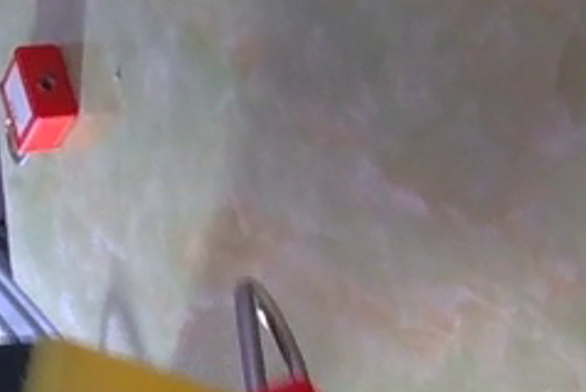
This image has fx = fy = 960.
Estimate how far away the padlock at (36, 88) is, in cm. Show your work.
True size ≈ 5.3 cm
Opposite edges: (32, 44), (44, 152)
Size in pixels = √((44 - 32)² + (152 - 44)²) = 109 px
Distance = focal length × true size / size in pixels = 960 × 5.3 / 109 = 46.7 cm
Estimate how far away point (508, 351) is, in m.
0.263
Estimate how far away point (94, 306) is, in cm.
51.1
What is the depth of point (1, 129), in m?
0.566
